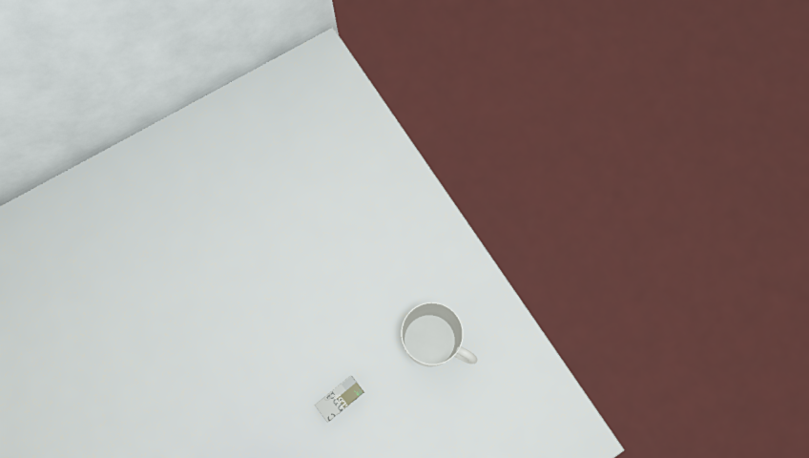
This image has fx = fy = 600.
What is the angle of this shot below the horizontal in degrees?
74
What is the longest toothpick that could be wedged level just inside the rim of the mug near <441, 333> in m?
0.07
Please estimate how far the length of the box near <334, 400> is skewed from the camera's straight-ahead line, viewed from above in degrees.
52
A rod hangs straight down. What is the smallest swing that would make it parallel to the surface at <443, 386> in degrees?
90
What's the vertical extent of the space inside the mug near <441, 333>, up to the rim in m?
0.09
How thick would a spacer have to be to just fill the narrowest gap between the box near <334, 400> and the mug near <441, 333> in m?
0.08
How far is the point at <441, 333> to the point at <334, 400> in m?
0.17
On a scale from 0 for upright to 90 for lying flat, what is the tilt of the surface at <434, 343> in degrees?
90
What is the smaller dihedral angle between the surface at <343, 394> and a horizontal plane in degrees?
0
